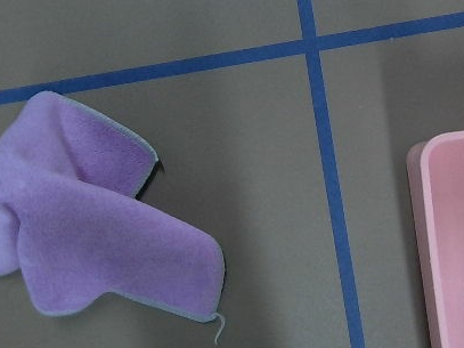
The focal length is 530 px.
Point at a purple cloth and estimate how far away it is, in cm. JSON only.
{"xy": [63, 219], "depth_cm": 30.4}
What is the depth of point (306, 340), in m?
0.380
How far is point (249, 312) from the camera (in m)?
0.381
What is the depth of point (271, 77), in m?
0.375
